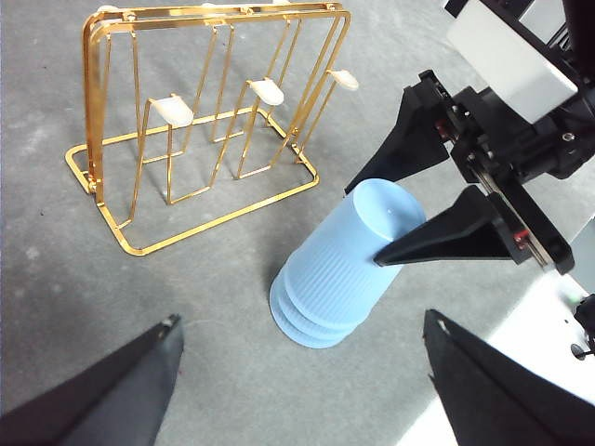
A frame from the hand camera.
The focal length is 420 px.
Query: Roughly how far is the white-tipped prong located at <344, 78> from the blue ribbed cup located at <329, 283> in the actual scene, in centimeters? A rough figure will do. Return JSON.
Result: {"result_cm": 18}
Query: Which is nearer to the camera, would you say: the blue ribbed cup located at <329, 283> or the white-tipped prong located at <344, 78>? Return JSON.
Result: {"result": "blue ribbed cup"}
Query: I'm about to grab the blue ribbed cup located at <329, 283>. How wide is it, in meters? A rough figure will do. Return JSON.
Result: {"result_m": 0.07}
